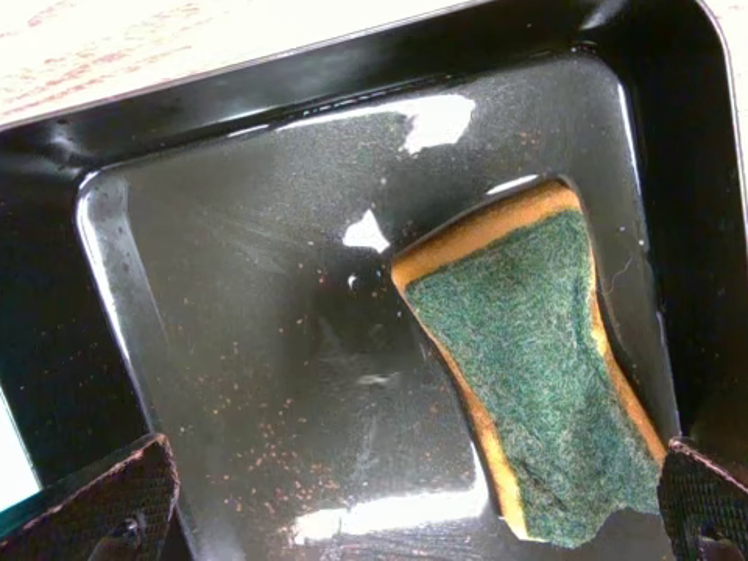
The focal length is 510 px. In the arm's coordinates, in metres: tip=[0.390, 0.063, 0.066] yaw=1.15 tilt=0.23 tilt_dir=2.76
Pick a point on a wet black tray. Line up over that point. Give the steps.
Wet black tray: pixel (28, 203)
Going straight down, the gripper lands at: (417, 344)
Gap right in the image: about -0.108 m
Gap up in the image: about 0.046 m
Image right, in the arm's axes = (cos(yaw), sin(yaw)) = (cos(1.15), sin(1.15)) = (0.408, 0.913)
Image up, in the arm's axes = (-sin(yaw), cos(yaw)) = (-0.913, 0.408)
Move = gap right * image right + gap up * image up = -0.108 * (0.408, 0.913) + 0.046 * (-0.913, 0.408) = (-0.086, -0.080) m
New position = tip + move = (0.390, 0.063) + (-0.086, -0.080) = (0.304, -0.017) m
Distance to move = sqrt((-0.086)^2 + (-0.080)^2) = 0.117 m
Lined up already (within 0.02 m)? 0.117 >= 0.02, so no
